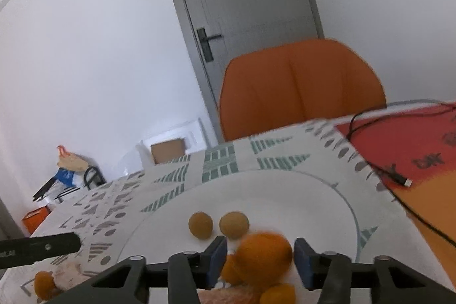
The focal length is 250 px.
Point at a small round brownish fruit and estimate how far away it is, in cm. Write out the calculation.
Position in the image: (201, 223)
Endpoints: (200, 212), (200, 239)
Span in the image = 239 - 212 = 27 px
True span: about 2.7 cm
Depth = focal length * true span / span in the image = 250 * 2.7 / 27 = 25.0 cm
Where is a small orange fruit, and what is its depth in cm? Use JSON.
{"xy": [264, 254], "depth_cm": 12.1}
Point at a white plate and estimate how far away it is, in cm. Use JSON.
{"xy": [291, 203], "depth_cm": 22.7}
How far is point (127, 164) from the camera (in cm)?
150.3
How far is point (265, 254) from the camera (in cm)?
12.1
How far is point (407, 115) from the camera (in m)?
0.398
